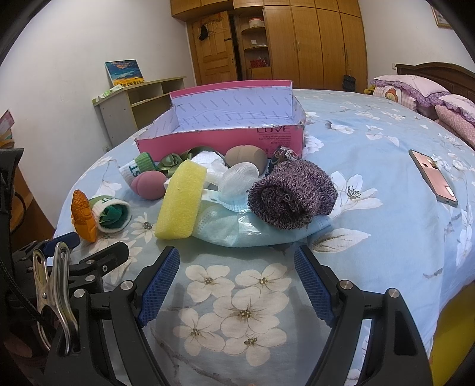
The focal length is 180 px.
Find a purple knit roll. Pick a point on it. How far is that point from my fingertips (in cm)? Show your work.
Where the fingertips would meet: at (239, 250), depth ~ 12.9 cm
Purple knit roll: at (292, 193), depth ~ 12.2 cm
Forward = object depth - fingertip depth = 12.2 - 12.9 = -0.7 cm
Right of the fingertips ~ 3.7 cm
Down from the fingertips ~ -4.1 cm
Distance = sqrt(forward**2 + right**2 + down**2) = sqrt((-0.7)**2 + 3.7**2 + (-4.1)**2) = 5.6 cm
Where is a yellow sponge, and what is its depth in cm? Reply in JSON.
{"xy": [180, 199], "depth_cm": 14.6}
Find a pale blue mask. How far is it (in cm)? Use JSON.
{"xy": [237, 228], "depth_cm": 15.4}
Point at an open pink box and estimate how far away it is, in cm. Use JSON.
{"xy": [225, 139], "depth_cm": 24.2}
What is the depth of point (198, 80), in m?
2.920
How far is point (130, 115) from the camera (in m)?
1.142
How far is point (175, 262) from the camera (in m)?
0.109
